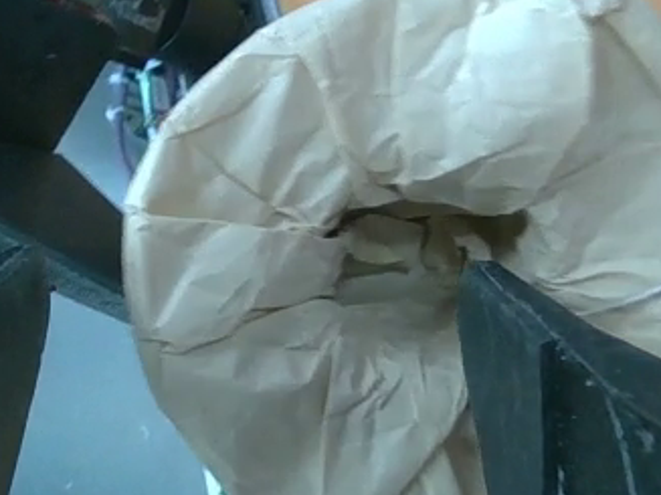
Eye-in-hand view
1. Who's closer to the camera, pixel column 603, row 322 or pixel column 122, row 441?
Pixel column 603, row 322, by the look of it.
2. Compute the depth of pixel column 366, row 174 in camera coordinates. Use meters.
It's about 0.133 m away.
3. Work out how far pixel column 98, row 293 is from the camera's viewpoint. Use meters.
It's roughly 0.180 m from the lens.
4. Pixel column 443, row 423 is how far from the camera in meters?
That's 0.140 m.
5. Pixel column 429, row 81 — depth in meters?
0.130 m from the camera.
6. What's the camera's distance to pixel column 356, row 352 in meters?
0.141 m or so.
